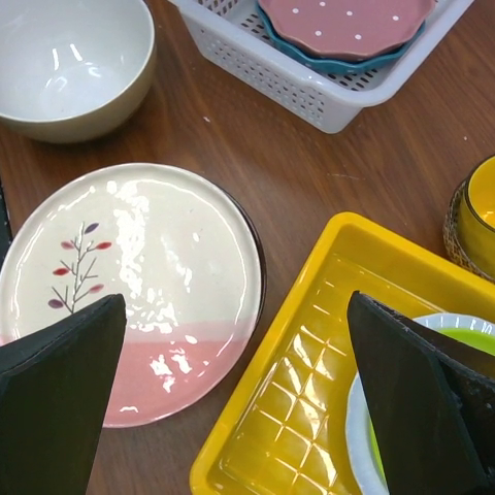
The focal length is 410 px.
By how much, and which way, is the yellow tray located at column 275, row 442 off to the side of the gripper? Round it. right by 0.03m
Could you tell me how far to the left or right the cream-pink plate located at column 344, row 30 is from the fingers? Round it. right by 0.12m
Check whether the white plate located at column 146, row 232 sits less than 0.1m away from the jaw tips. no
How deep is the cream-pink plate located at column 344, row 30 relative to the fingertips, in the gripper's pointing direction? Round it. 0.40m
